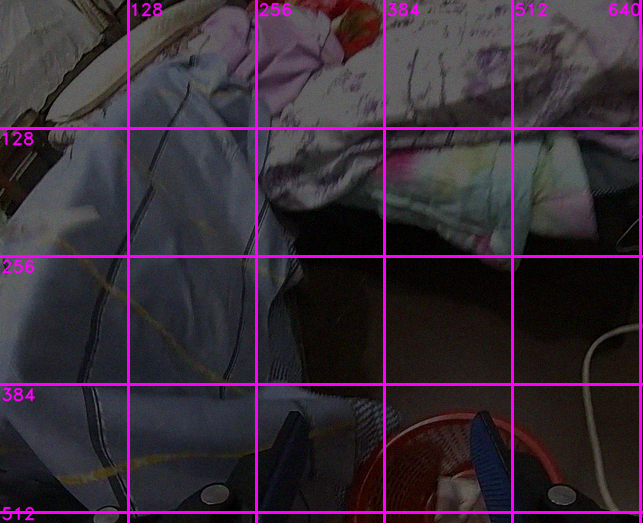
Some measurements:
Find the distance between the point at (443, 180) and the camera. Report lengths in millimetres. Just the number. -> 371
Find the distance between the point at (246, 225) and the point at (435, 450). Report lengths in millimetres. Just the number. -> 349
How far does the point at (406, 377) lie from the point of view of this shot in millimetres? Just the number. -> 574
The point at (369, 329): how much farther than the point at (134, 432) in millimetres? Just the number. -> 472
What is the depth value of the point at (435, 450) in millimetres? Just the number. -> 381
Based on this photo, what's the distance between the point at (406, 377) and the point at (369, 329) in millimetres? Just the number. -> 115
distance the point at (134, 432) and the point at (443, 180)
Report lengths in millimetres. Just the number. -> 342
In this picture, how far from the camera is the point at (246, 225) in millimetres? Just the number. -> 475
